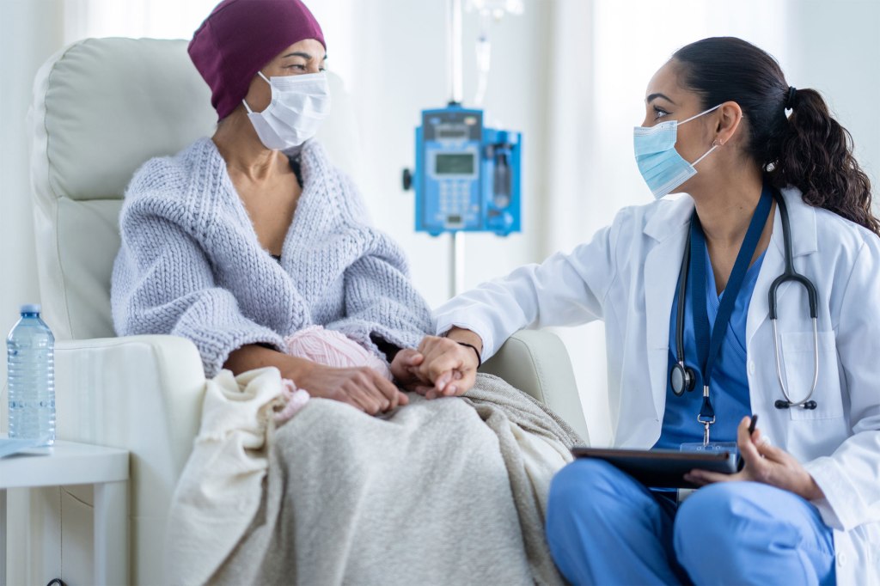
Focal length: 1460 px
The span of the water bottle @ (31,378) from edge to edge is 0.07 m.
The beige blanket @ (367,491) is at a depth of 2.08 m.
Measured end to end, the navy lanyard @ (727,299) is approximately 0.45 m.
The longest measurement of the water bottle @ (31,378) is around 0.22 m.
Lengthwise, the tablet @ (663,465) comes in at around 0.24 m.
